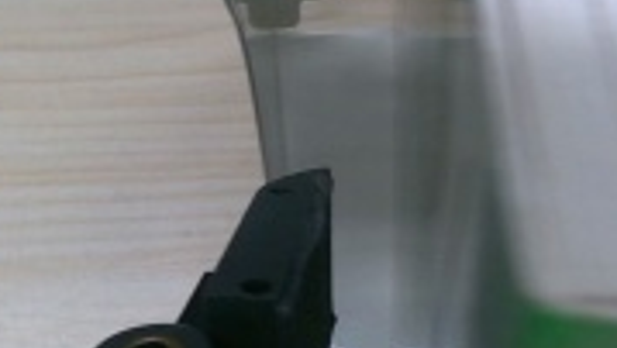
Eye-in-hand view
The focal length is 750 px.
Input: What's the z-distance of point (284, 325) from the camera? Use centimeters. Roughly is fine.
Output: 8 centimetres.
Input: Let me know the depth of point (136, 153). Use centimeters. Roughly is fine.
Output: 21 centimetres.
Input: Could you estimate how far point (60, 125) is from the camera? Use centimeters. Roughly is fine.
Output: 21 centimetres.
Input: Compute the depth of point (74, 118) in camera coordinates. Use centimeters. Roughly is fine.
Output: 22 centimetres.
Input: If I drew a straight line from point (342, 125) to point (284, 325), how long would it be? Use centimeters. Roughly is fine.
Output: 14 centimetres.
